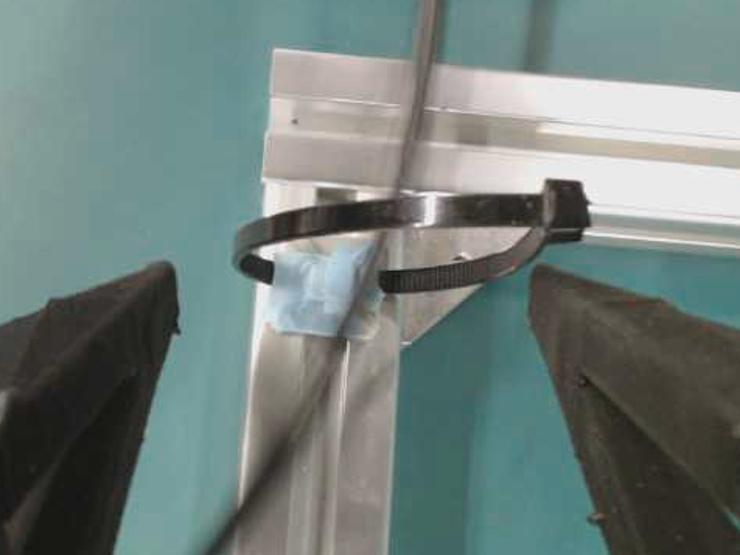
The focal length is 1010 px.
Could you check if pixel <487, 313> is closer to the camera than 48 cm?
Yes
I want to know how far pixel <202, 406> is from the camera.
About 21.8 cm
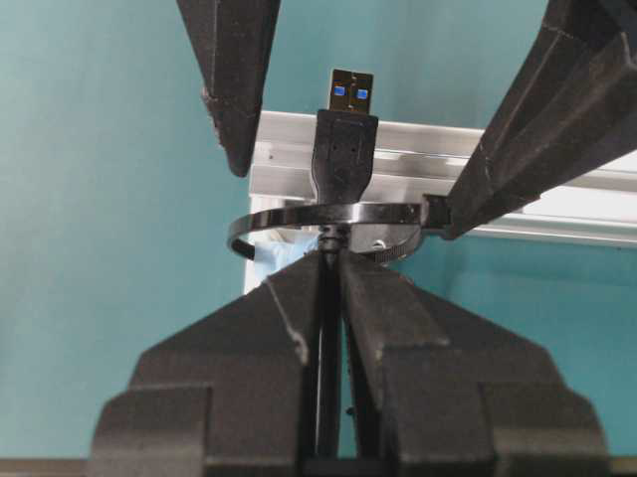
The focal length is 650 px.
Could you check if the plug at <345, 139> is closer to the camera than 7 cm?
No
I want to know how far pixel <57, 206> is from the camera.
About 22.6 cm
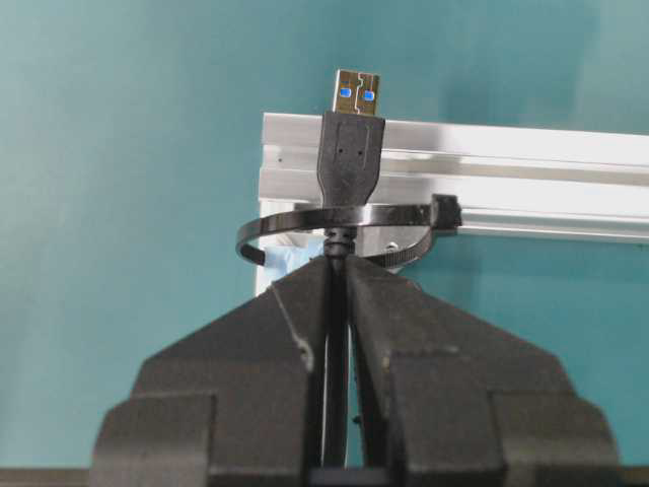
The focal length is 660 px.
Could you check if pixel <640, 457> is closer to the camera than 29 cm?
Yes
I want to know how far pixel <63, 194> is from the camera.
About 23.0 cm
